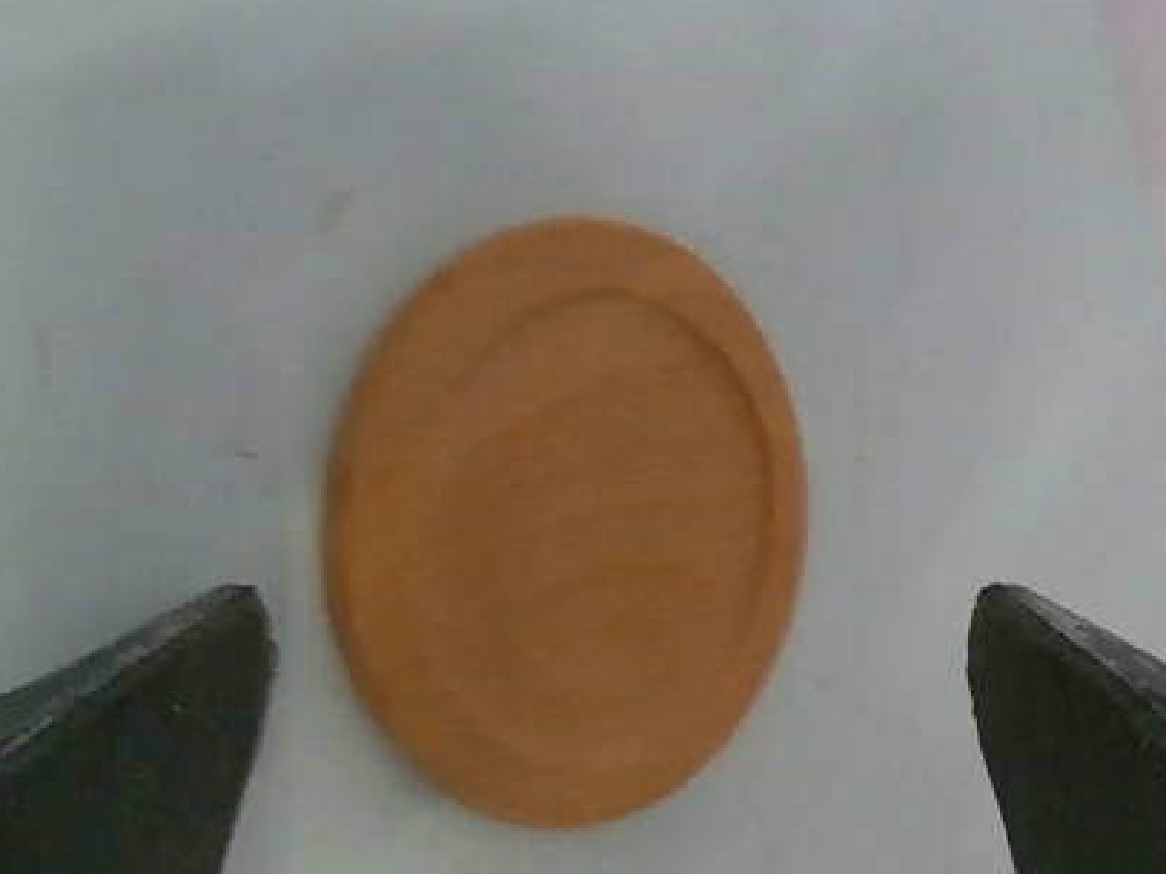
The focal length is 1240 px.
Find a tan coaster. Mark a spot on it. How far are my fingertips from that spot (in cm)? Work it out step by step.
Where the fingertips would meet: pixel (607, 607), depth ≈ 14.9 cm
Tan coaster: pixel (562, 505), depth ≈ 18.2 cm
Forward = object depth − fingertip depth = 18.2 − 14.9 = 3.3 cm
Right of the fingertips ≈ -0.7 cm
Down from the fingertips ≈ -1.1 cm
Total distance = √(forward² + right² + down²) = √(3.3² + (-0.7)² + (-1.1)²) = 3.5 cm
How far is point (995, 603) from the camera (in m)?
0.139
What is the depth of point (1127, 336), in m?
0.307
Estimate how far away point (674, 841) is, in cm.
20.4
